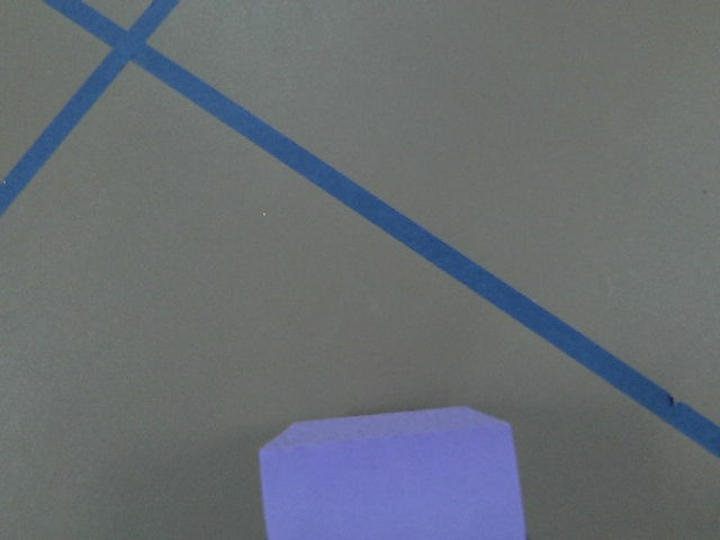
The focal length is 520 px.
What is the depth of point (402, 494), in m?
0.135
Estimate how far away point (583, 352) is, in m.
0.202
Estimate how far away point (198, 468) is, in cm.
20.0
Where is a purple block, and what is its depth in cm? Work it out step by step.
Location: (419, 475)
Opposite edges: (261, 473), (518, 473)
Size in the image = 518 - 261 = 257 px
Physical size ≈ 6.7 cm
Distance from the camera = focal length × physical size / size in the image = 520 × 6.7 / 257 = 13.6 cm
